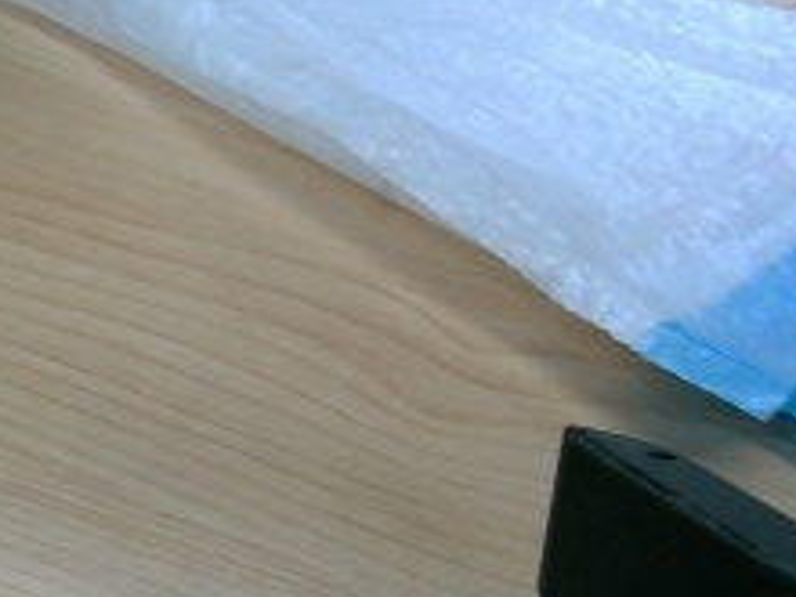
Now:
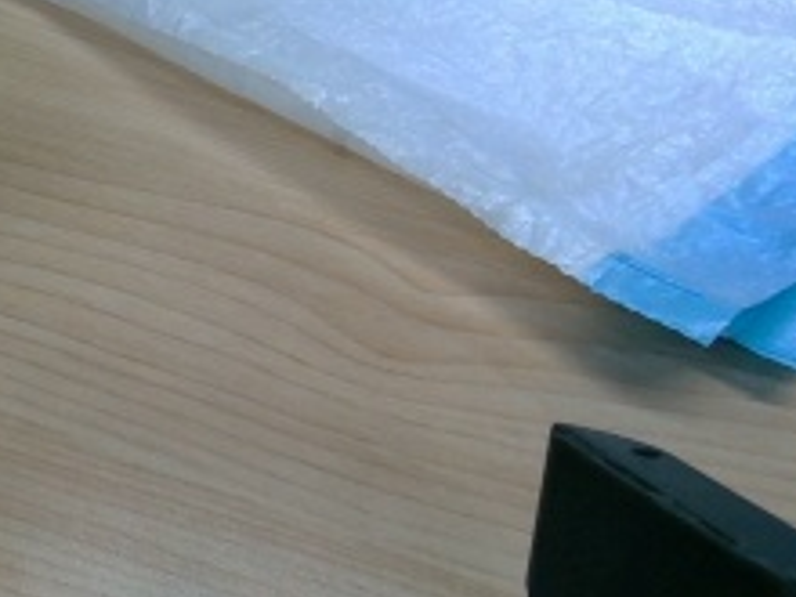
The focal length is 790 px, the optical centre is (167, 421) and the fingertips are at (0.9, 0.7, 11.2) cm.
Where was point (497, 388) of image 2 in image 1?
[545, 452]
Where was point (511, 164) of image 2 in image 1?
[561, 224]
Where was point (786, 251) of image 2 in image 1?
out of view
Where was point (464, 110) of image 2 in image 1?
[513, 167]
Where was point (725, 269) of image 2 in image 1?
[778, 340]
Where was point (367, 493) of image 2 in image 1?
[416, 558]
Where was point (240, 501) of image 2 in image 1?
[288, 560]
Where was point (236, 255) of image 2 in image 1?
[284, 306]
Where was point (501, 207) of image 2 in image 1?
[552, 269]
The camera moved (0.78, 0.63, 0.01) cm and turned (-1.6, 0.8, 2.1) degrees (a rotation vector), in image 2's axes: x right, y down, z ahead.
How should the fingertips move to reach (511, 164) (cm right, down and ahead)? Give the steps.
Match in image 1: (561, 224)
Lens distortion: small
With the camera's turn undone = (561, 224) rotated by (1.6, -0.8, -2.1) degrees = (542, 188)
Parallax in x = 542 − 511 = 31 px
Pixels from centre = 542 − 167 = 375 px
Depth = (focal length × move right − pixels from centre × move ahead) ÷ parallax = (790 × 0.78 − 375 × 0.01) ÷ 31 = (616.2 − 3.75) ÷ 31 = 612.45 ÷ 31 = 19.8 cm
Right of the camera = (x − centre x) × depth ÷ focal length = (511 − 167) × 19.8 ÷ 790 = 8.6 cm
Down from the camera = (y − centre y) × depth ÷ focal length = (164 − 421) × 19.8 ÷ 790 = -6.4 cm
From the fingertips = (right, down, depth) − fingertips = (8.6, -6.4, 19.8) − (0.9, 0.7, 11.2) = (7.7, -7.1, 8.6) cm
Is that point where the fingertips would close? no
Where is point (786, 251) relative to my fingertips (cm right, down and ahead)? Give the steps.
Match in image 1: out of view, so can't triangulate
Estimated depth ≈ 18.1 cm
Right of the camera ≈ 14.4 cm
Down from the camera ≈ -4.0 cm
From the fingertips = (right, down, depth) − fingertips = (14.4, -4.0, 18.1) − (0.9, 0.7, 11.2) = (13.5, -4.7, 6.9) cm
Is that point where the fingertips would close? no
